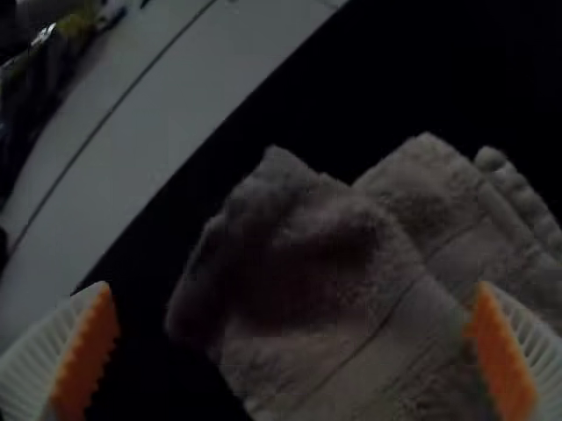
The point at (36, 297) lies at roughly 17.4 in from the camera.
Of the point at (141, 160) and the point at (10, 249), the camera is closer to the point at (141, 160).
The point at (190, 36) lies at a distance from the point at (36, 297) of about 12.6 in.
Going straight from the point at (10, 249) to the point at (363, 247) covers 23.9 in.
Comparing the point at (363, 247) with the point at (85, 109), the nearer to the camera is the point at (363, 247).
